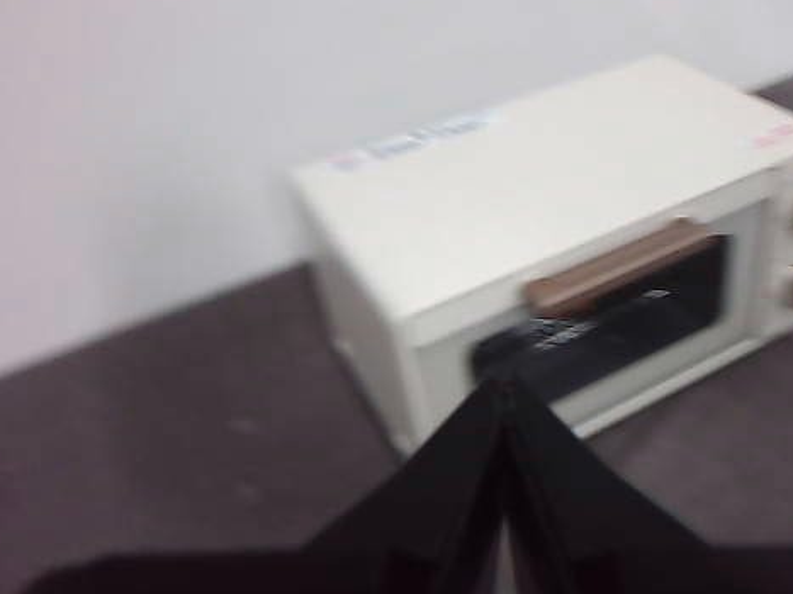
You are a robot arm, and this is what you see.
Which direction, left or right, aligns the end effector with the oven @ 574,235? right
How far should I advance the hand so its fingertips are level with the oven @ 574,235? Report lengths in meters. roughly 0.360 meters
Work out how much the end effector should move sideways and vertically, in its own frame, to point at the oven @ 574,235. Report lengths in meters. right by 0.046 meters, then down by 0.095 meters
